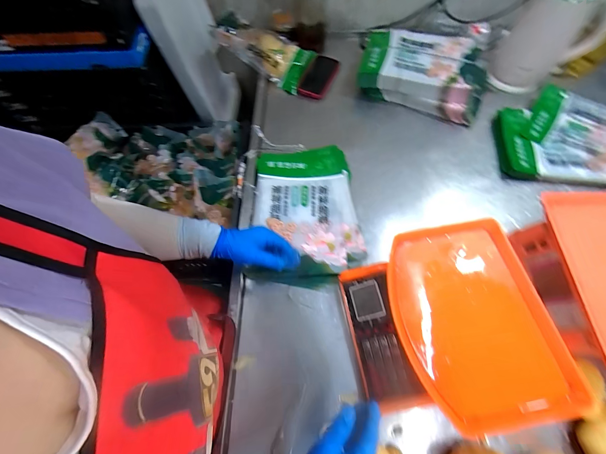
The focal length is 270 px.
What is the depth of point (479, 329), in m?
0.401
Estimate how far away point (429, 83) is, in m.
0.727
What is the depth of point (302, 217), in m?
0.594
